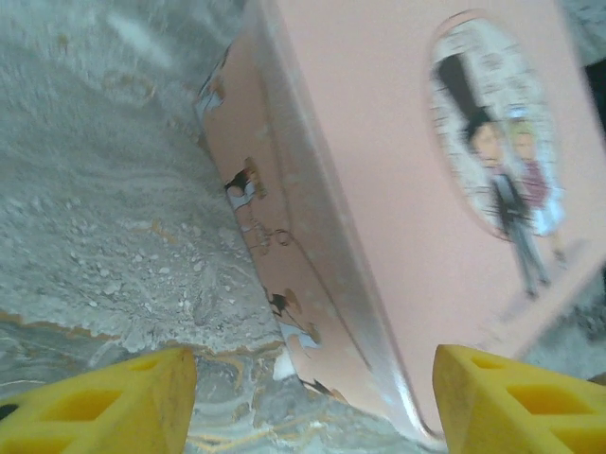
What's the distance to the spot at <589, 185> from the camera position? [millimetres] No need to be exact. Number only.
232

What is the depth value of the spot at <341, 334>? [millimetres] No need to be exact. Number only.
147

depth from camera for the spot at <375, 110>
[millimetres] No need to be exact. Number only.
138

The spot at <362, 330> is how far from the camera? [millimetres] No need to be exact. Number only.
134

What is the depth value of the spot at <313, 268>? [millimetres] No need to be exact. Number only.
147

If I drew a straight line from the spot at <341, 334> to the spot at <375, 110>, how long would it be? [millimetres] No need to be exact. Number only.
87

i need the depth for the spot at <458, 214>
[millimetres] No need to be exact. Number only.
156

